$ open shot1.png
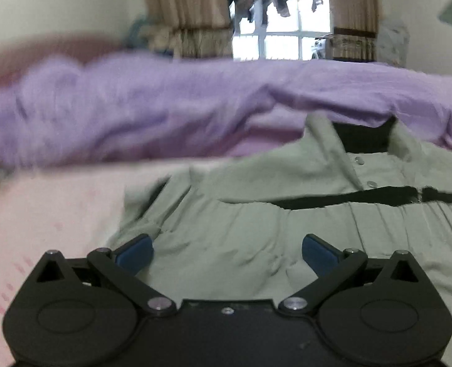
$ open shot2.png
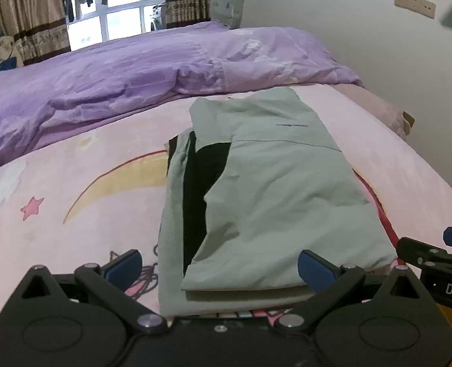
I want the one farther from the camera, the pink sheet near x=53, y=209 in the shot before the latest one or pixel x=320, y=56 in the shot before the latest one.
pixel x=320, y=56 in the shot before the latest one
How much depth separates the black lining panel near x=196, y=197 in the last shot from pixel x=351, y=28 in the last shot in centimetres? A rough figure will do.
86
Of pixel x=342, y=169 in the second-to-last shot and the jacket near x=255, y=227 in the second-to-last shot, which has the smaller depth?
jacket near x=255, y=227 in the second-to-last shot
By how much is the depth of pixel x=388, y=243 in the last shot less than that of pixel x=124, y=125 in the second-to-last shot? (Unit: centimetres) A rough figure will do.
7
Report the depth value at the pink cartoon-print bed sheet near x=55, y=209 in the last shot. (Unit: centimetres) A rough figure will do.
32
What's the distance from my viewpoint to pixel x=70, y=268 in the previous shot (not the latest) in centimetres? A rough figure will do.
7
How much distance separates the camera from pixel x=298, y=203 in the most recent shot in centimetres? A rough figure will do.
30
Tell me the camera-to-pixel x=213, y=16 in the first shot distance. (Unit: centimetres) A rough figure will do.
169
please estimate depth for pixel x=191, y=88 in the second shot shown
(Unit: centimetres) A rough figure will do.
60
